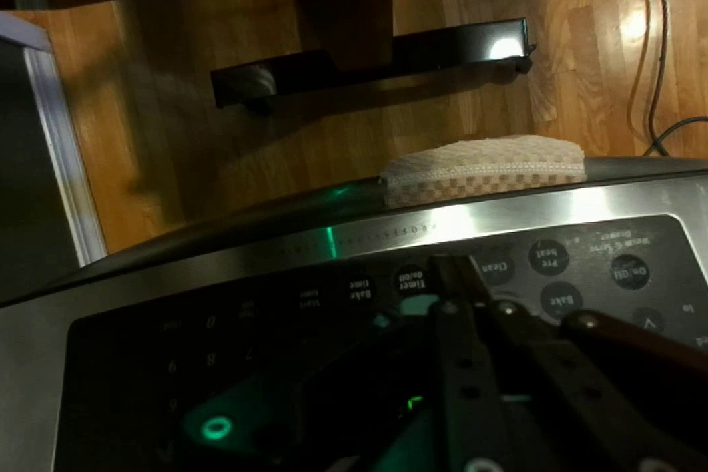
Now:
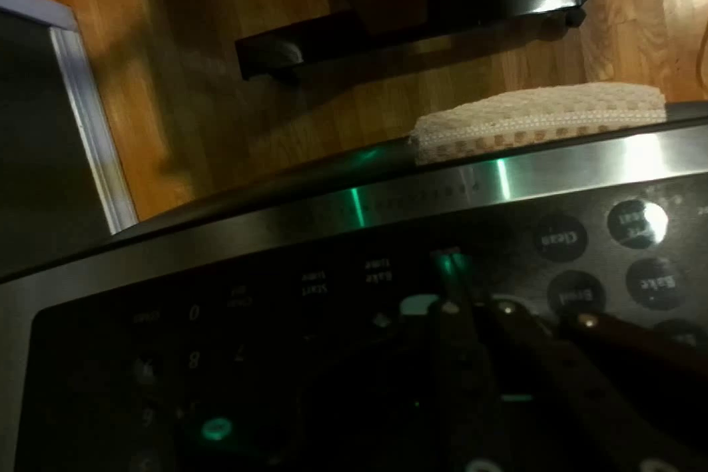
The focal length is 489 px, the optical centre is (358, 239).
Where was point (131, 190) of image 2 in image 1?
[98, 209]
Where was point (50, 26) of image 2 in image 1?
[24, 46]
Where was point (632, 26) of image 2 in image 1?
[572, 75]
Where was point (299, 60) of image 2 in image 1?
[271, 93]
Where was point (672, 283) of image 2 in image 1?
[571, 300]
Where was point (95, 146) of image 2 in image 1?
[64, 164]
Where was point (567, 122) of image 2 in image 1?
[507, 170]
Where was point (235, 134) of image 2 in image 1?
[206, 158]
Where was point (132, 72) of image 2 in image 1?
[104, 94]
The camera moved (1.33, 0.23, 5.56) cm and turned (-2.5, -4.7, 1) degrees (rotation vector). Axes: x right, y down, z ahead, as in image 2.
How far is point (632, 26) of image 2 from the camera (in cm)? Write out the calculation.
In image 1: (572, 75)
Lens distortion: small
With the camera's turn undone = (572, 75) rotated by (2.5, 4.7, -1) degrees = (622, 39)
Parallax in y = 39 - 26 = 13 px
Pixels from centre = 39 - 239 = -200 px
Depth = (focal length * move down - pixels from centre * move ahead) / parallax = (489 * 0.23 - (-200) * 5.56) / 13 = (112.47 - (-1112)) / 13 = 1224.47 / 13 = 94.2 cm
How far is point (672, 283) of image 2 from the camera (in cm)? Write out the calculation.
In image 1: (571, 300)
Lens distortion: small
With the camera's turn undone = (571, 300) rotated by (2.5, 4.7, -1) degrees = (620, 276)
Parallax in x = 620 - 672 = -52 px
Pixels from centre = 620 - 358 = 262 px
Depth = (focal length * move right - pixels from centre * move ahead) / parallax = (489 * 1.33 - 262 * 5.56) / (-52) = (650.37 - 1456.72) / (-52) = -806.35 / (-52) = 15.5 cm
